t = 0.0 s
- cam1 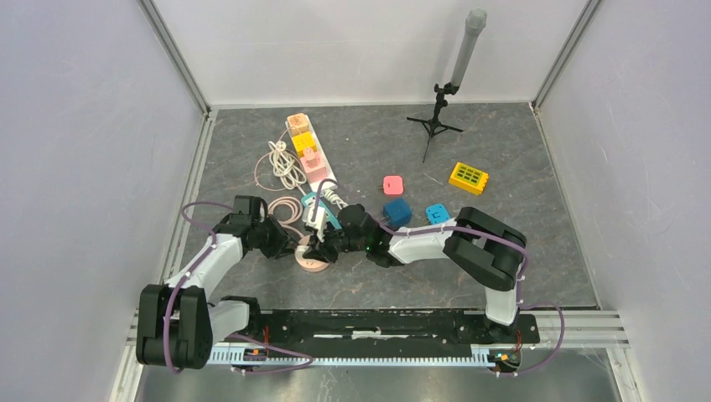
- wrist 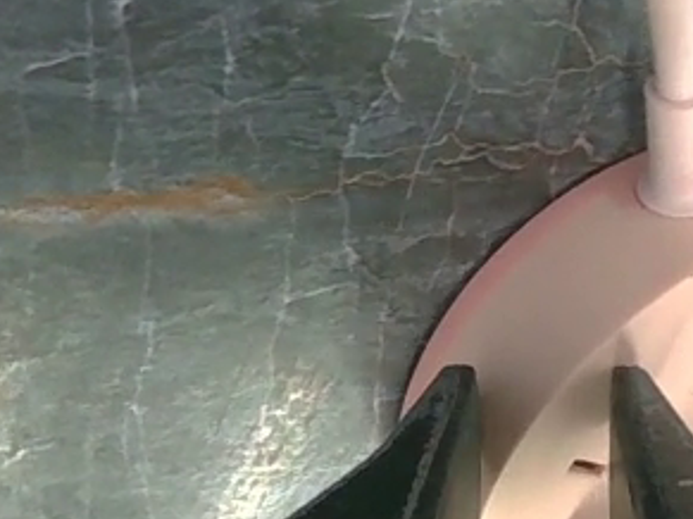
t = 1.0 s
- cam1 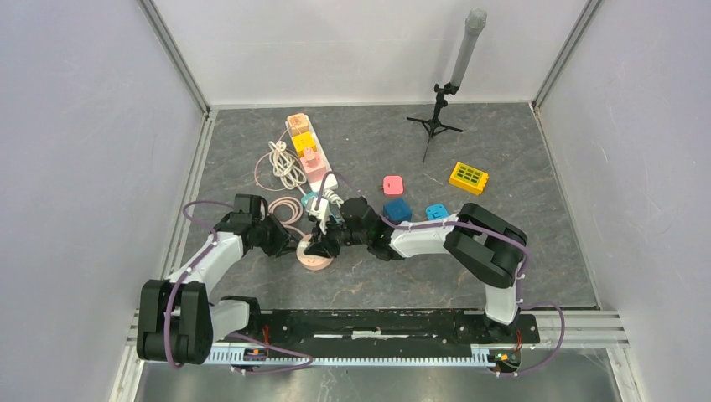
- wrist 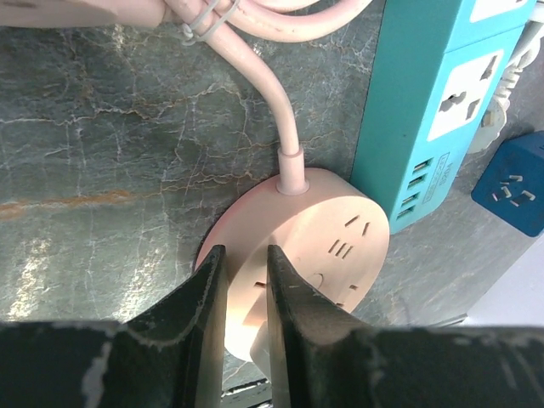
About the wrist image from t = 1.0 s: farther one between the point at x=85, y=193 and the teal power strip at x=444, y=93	The teal power strip at x=444, y=93.
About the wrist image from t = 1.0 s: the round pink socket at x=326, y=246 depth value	165 mm.
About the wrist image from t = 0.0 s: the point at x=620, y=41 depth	143 mm.
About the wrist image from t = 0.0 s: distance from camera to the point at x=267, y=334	152 mm.
